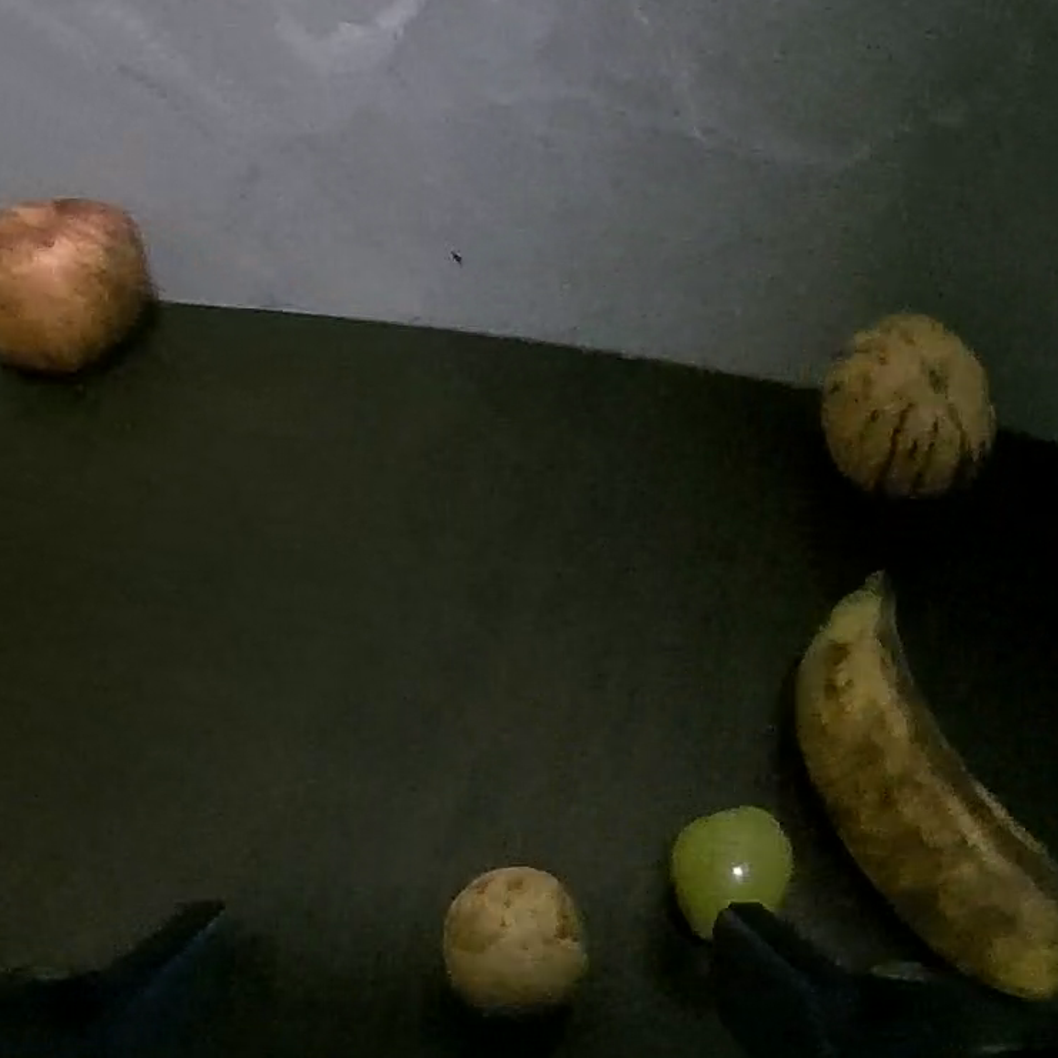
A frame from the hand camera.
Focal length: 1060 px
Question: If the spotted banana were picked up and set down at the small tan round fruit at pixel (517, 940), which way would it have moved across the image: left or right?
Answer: left

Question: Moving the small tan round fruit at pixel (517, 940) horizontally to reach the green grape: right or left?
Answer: right

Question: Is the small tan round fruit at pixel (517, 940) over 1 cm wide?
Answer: Yes

